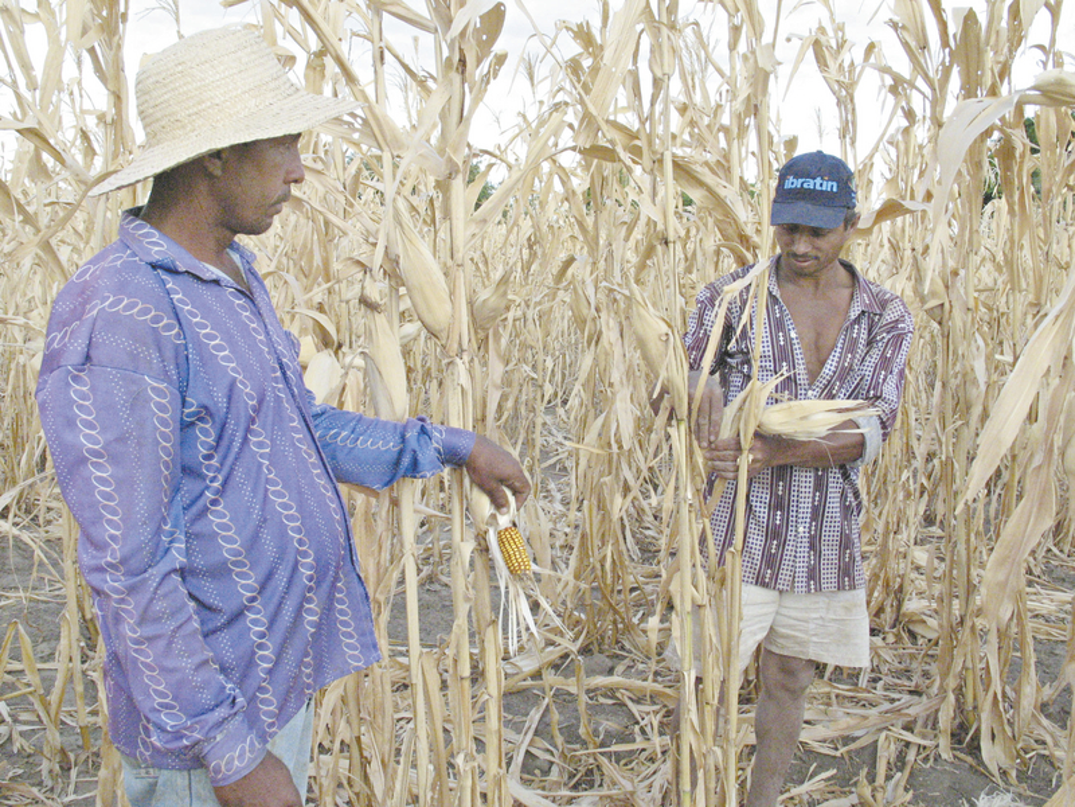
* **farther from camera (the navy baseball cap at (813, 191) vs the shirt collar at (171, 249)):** The navy baseball cap
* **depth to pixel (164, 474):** 136 cm
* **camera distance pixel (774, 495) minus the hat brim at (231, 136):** 81 cm
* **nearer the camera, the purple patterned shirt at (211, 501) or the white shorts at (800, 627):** The purple patterned shirt
